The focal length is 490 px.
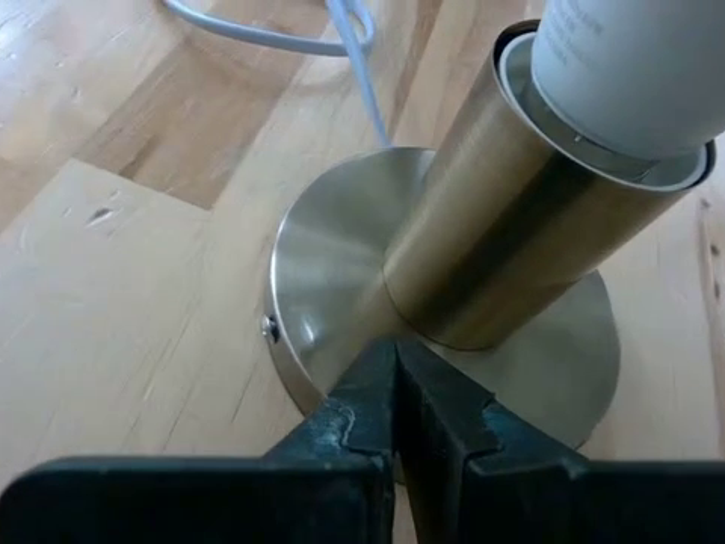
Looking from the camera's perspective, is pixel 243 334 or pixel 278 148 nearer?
pixel 243 334

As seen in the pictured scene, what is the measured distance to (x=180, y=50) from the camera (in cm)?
17.8

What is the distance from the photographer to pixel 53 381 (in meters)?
0.11

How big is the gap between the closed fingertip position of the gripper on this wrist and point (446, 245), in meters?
0.03

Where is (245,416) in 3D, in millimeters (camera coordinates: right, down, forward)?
(-28, 35, 116)

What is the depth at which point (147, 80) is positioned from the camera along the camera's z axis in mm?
166

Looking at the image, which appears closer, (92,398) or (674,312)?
(92,398)

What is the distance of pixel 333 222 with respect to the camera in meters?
0.13

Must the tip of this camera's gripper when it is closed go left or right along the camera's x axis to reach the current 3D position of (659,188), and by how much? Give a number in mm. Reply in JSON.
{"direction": "right", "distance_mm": 40}

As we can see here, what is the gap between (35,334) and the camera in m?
0.11

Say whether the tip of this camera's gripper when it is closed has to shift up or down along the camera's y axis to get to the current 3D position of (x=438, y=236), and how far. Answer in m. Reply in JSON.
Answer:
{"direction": "up", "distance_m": 0.027}

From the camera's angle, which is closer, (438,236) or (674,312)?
(438,236)

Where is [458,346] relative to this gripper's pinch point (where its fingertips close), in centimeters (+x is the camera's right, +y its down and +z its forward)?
(1.6, -0.1, 1.3)

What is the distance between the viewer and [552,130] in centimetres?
7.9

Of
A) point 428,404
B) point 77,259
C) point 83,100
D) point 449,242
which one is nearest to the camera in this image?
point 428,404

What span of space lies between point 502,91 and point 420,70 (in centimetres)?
14.5

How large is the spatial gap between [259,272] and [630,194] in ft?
0.31

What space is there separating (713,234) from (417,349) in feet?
0.57

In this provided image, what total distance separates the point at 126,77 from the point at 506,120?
14.1 cm

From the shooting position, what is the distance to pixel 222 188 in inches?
5.90

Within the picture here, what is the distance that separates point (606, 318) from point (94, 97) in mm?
173

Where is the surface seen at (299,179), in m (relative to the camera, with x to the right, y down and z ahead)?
(-0.021, -0.030, 0.160)

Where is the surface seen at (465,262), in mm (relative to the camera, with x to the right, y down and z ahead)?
(21, -2, 100)

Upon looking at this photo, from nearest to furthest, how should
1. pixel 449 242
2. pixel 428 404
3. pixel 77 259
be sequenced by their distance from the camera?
pixel 428 404 < pixel 449 242 < pixel 77 259

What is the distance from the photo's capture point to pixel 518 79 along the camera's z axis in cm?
8.1

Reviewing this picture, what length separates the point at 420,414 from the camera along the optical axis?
0.256ft
